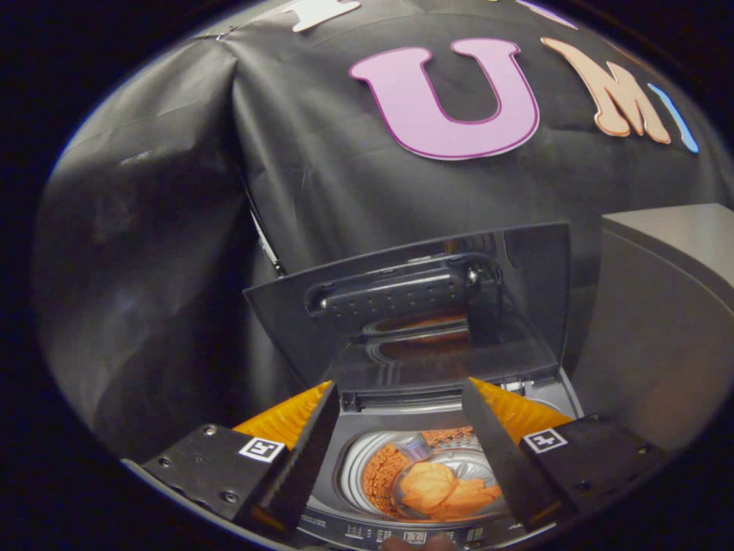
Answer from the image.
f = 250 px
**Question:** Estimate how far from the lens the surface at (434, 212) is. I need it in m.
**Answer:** 0.434 m

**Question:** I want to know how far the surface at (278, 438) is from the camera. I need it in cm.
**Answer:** 7.6 cm

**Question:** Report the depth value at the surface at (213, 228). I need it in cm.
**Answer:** 35.0 cm

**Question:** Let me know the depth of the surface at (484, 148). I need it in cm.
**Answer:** 36.1 cm

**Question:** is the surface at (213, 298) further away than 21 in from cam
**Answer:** no

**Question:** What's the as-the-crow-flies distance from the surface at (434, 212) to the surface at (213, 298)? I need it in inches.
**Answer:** 16.3 in

